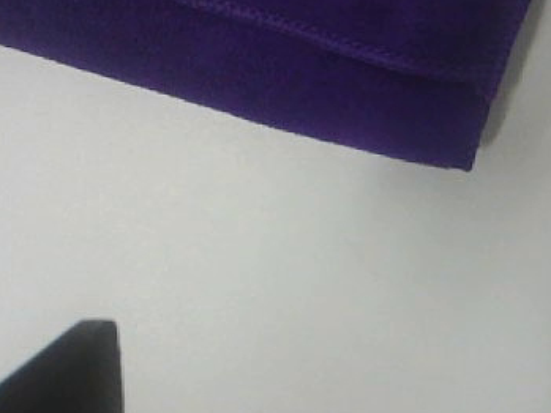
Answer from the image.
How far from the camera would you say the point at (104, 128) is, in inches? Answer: 9.7 in
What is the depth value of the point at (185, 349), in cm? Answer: 26.1 cm
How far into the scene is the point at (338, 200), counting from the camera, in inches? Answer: 9.2 in
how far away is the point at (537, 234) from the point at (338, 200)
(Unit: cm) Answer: 5.9 cm
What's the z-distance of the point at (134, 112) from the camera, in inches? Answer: 9.5 in
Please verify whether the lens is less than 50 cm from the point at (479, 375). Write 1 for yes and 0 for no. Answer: 1
